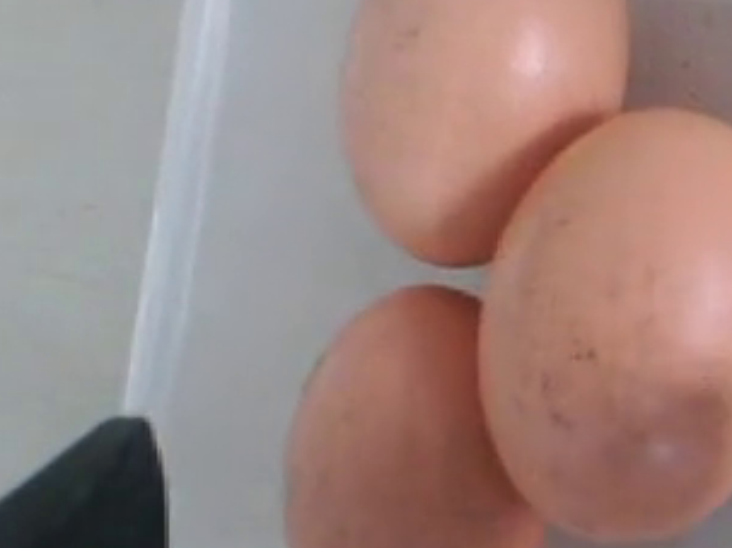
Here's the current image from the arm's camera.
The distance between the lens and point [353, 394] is 18 cm.
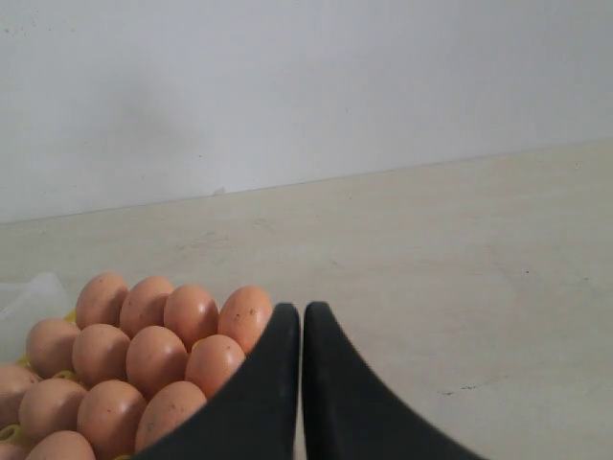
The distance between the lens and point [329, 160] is 69 cm.
